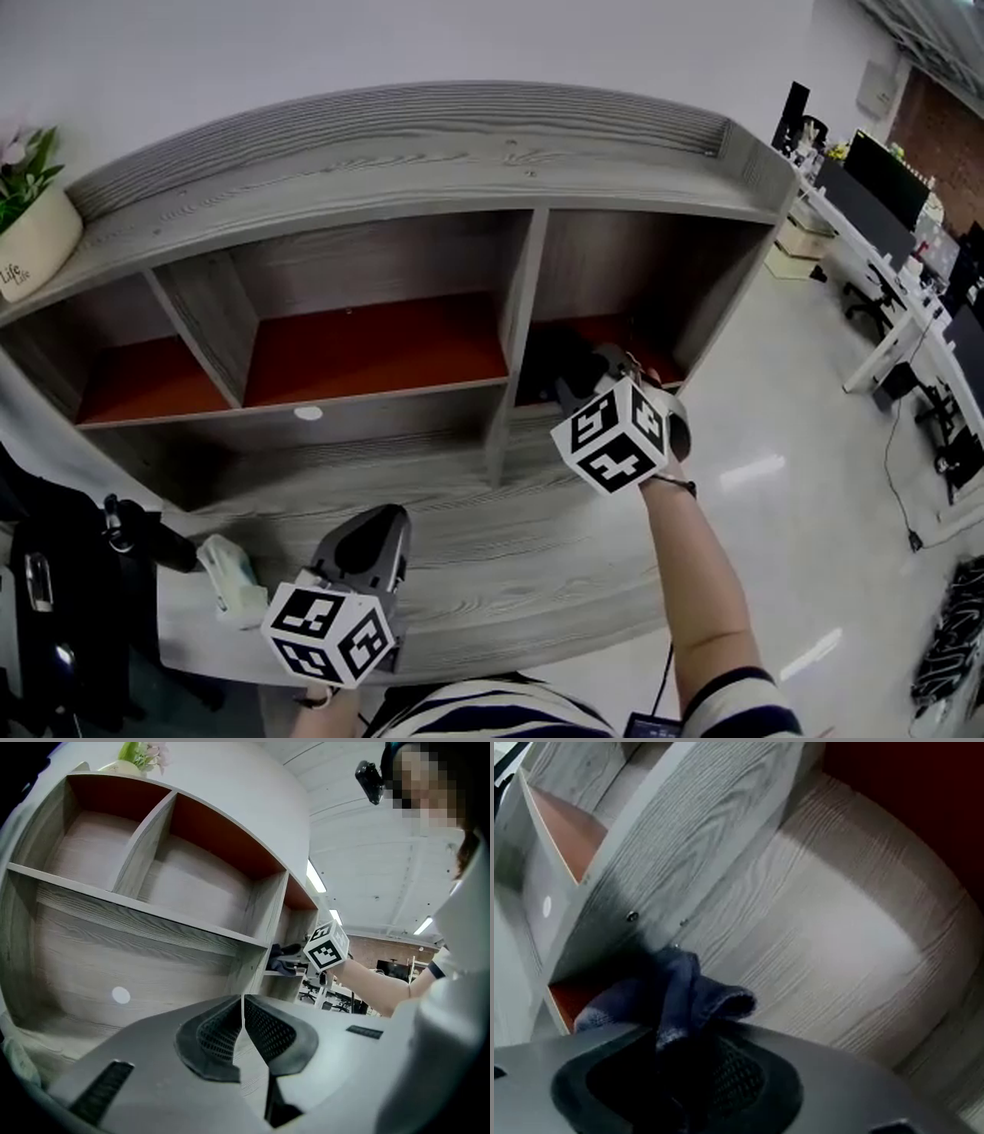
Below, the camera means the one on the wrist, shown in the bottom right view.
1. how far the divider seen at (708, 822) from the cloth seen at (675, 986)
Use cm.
I get 9.4 centimetres.
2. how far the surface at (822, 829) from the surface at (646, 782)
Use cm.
I get 16.8 centimetres.
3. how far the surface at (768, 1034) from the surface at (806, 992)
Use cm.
I get 10.0 centimetres.
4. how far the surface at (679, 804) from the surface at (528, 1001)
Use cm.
I get 43.6 centimetres.
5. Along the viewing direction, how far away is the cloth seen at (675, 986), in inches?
4.0 inches or so.
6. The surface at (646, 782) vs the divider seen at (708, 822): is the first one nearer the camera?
Yes
